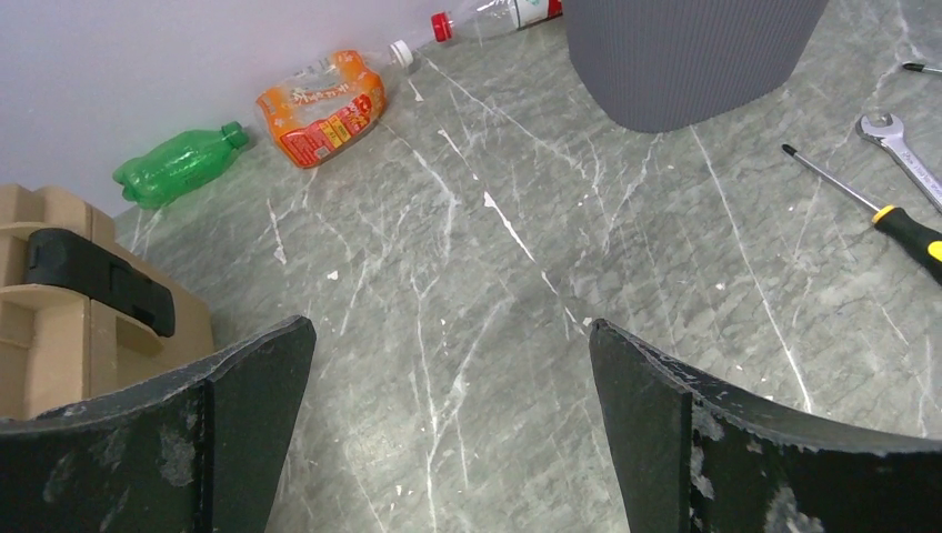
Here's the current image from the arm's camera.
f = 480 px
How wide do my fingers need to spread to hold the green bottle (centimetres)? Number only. 6.4
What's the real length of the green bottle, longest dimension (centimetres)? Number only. 16.4
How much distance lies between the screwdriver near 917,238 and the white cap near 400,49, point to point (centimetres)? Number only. 53.2
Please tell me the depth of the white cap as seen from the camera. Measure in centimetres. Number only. 57.6
